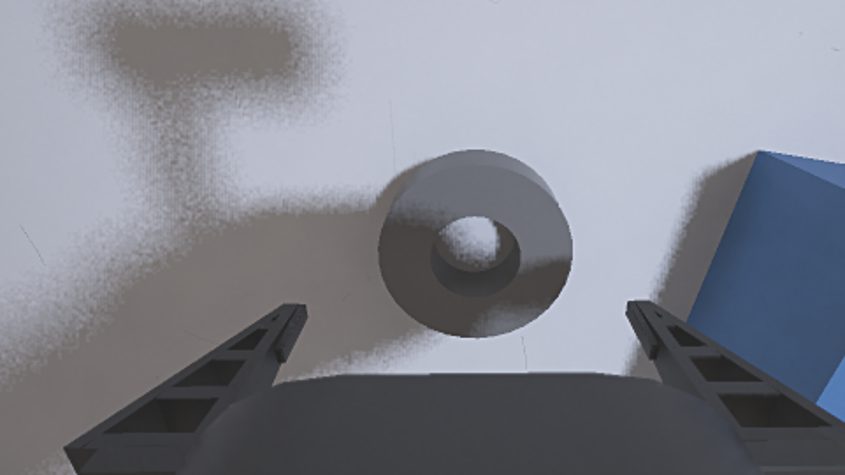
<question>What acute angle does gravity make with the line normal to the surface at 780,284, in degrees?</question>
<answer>About 90°</answer>
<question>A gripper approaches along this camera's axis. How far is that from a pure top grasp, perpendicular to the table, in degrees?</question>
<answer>About 26°</answer>
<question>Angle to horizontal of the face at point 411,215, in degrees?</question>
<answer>About 0°</answer>
